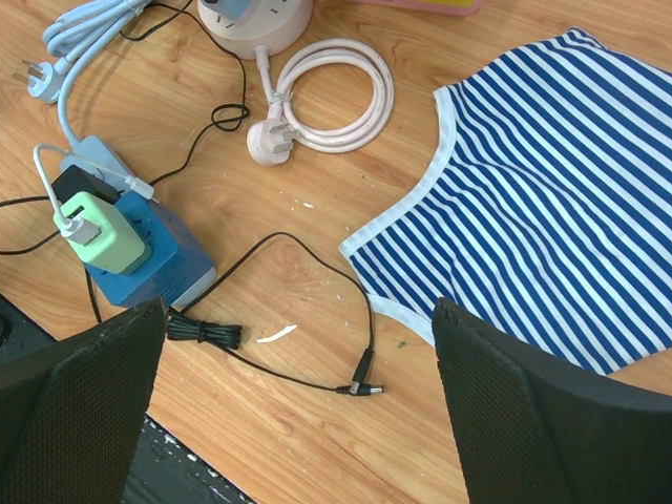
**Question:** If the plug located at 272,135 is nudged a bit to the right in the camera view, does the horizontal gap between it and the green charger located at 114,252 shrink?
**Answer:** no

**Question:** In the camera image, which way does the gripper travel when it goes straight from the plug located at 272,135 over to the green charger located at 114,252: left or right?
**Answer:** left

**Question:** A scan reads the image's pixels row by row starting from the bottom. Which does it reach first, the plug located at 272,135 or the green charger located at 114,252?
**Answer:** the green charger

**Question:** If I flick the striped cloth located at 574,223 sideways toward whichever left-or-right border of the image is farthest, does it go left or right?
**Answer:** left

